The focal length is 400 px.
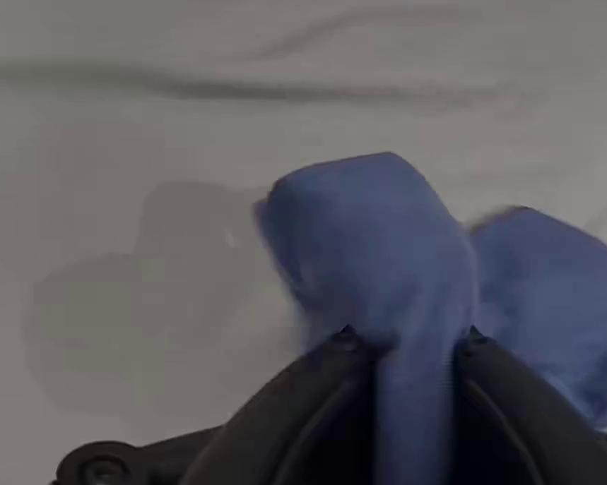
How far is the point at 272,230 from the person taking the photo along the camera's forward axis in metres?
0.252

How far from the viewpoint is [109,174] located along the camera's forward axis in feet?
0.800

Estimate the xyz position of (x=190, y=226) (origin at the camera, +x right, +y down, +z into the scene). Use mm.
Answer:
(-70, -7, 249)

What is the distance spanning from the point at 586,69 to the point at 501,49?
14.5 cm

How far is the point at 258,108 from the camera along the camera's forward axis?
274 mm

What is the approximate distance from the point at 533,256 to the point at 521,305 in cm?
4.1

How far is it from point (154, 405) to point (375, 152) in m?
0.225

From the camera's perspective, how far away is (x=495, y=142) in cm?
31.0

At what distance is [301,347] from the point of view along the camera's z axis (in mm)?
246

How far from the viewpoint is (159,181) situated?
0.821 feet

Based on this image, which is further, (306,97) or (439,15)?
(439,15)

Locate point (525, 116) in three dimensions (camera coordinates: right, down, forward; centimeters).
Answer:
(20.8, -11.5, 32.4)

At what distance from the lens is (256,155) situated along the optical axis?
0.267 meters

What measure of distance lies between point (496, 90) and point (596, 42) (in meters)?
0.250

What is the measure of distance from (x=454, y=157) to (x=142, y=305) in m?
0.249

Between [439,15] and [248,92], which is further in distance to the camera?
[439,15]

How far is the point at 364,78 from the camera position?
0.972 ft

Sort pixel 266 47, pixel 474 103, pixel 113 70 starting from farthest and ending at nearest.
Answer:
pixel 474 103 → pixel 266 47 → pixel 113 70

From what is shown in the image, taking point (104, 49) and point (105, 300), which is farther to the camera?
point (104, 49)

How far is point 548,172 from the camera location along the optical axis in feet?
1.032

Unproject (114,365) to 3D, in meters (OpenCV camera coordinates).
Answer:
(-0.114, 0.076, 0.223)

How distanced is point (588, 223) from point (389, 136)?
21.4 centimetres

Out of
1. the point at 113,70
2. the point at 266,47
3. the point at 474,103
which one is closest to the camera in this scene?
the point at 113,70
